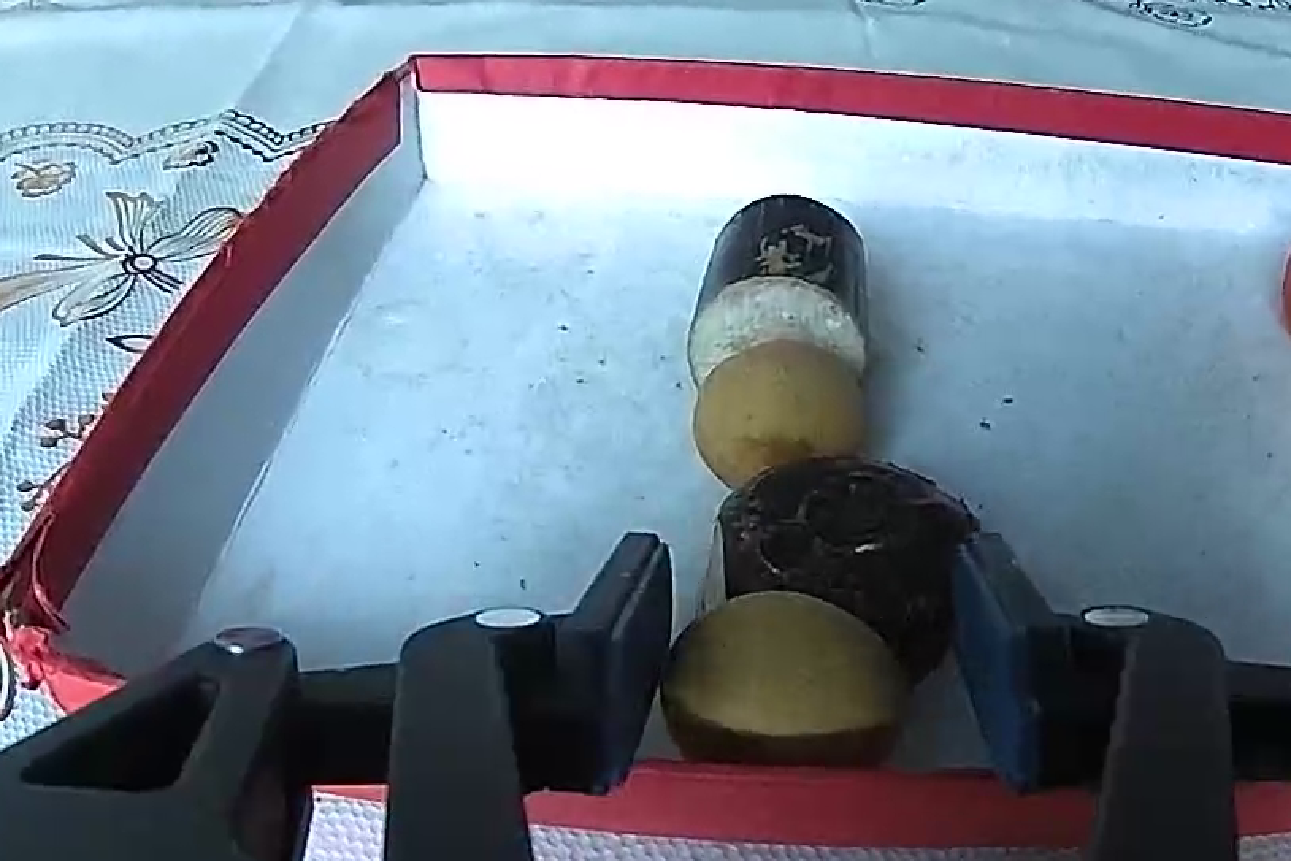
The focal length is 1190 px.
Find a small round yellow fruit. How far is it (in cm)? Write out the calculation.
Location: (785, 400)
Endpoints: (693, 431), (860, 384)
Size in the image = √((860 − 693)² + (431 − 384)²) = 173 px
Actual size ≈ 3.1 cm
Distance from the camera = focal length × actual size ÷ size in the image = 1190 × 3.1 ÷ 173 = 21.3 cm
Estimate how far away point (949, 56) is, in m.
0.407
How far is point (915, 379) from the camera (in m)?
0.250
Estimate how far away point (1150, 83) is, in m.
0.405
